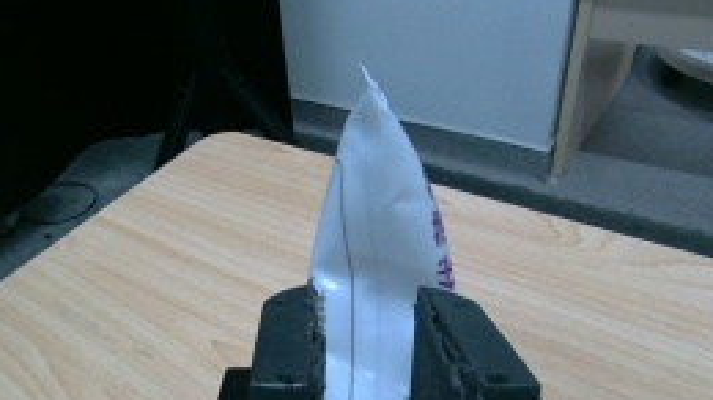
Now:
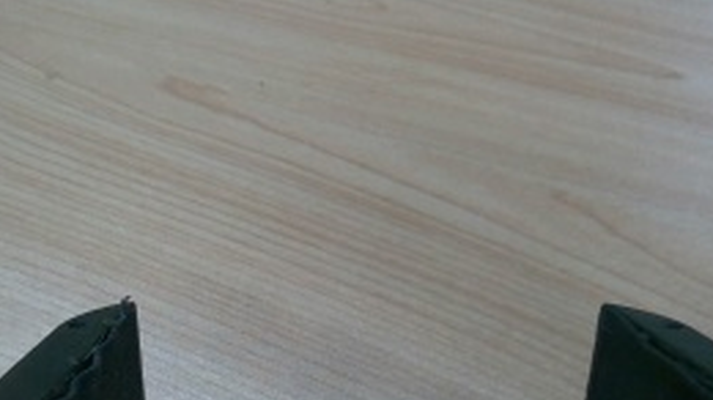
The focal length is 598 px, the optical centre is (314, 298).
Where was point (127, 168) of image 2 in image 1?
out of view
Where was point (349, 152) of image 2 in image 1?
out of view
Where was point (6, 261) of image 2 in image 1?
out of view
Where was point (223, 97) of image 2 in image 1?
out of view
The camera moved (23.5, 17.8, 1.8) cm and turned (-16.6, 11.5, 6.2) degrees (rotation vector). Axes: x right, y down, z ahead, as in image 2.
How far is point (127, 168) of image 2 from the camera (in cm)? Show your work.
Same point in image 1: out of view, so can't triangulate
Depth by eye: about 16.4 cm
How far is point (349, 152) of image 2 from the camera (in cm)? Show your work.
Same point in image 1: out of view, so can't triangulate
Depth by eye: about 16.5 cm
